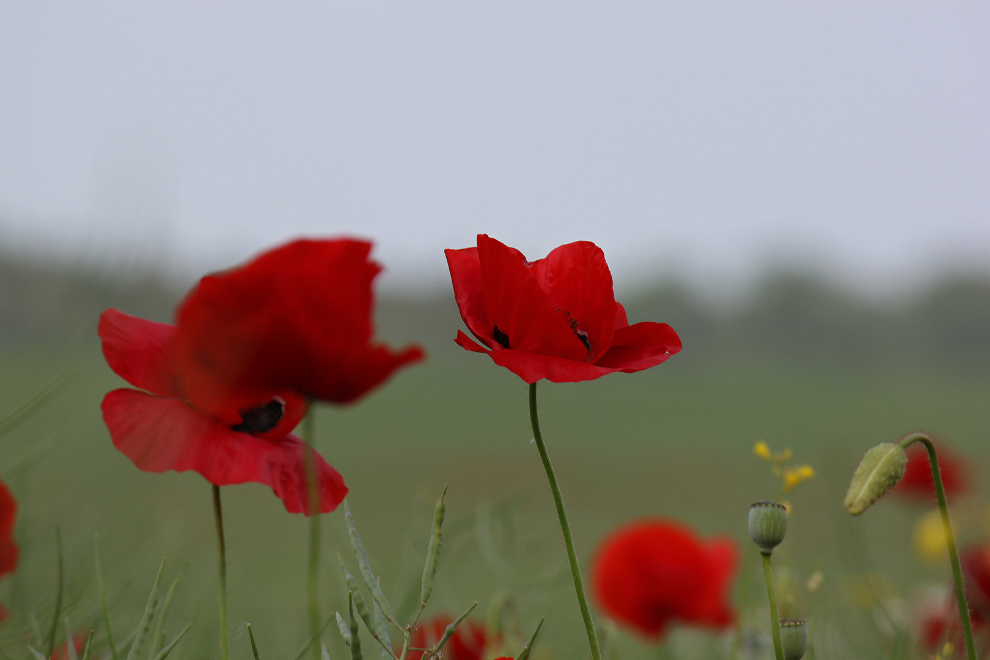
What is the distance between the camera and the red poppy petal near column 213, row 448?
[A] 6.4 cm [B] 3.0 cm [C] 29.4 cm [D] 13.7 cm
[C]
Quick one: depth of pixel column 540, row 344?
[A] 15.5 cm [B] 71.6 cm [C] 7.2 cm [D] 33.3 cm
[D]
Depth estimate for pixel column 307, row 253, please.
[A] 28.6 cm [B] 17.1 cm
[A]
what depth is pixel column 167, row 453 at
[A] 17.0 cm [B] 29.2 cm
[B]
What is the Euclidean distance between pixel column 307, row 253 and the red poppy petal near column 213, row 448?
[A] 5.4 cm [B] 9.2 cm [C] 15.7 cm
[A]
How far is pixel column 228, row 372 from where the picture was taken?
[A] 45.4 cm [B] 72.0 cm [C] 28.6 cm [D] 114.1 cm
[C]
